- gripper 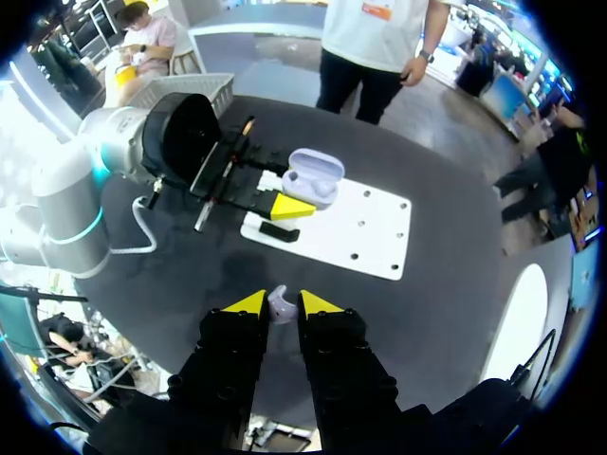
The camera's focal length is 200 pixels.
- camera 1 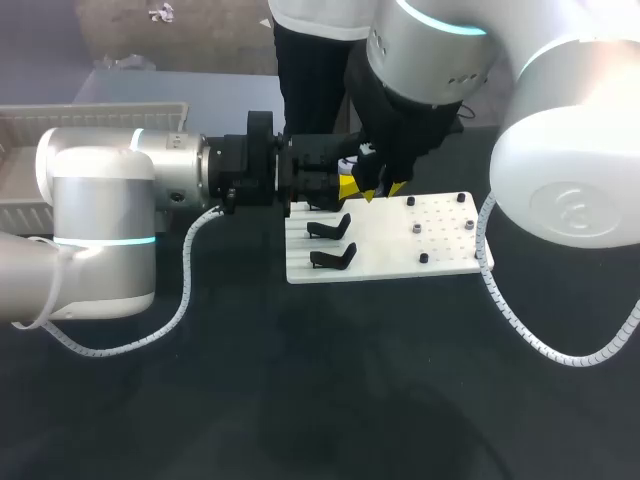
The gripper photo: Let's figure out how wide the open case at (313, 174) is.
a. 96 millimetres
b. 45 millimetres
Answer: b
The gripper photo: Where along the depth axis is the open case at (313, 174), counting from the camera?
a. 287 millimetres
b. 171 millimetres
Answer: b
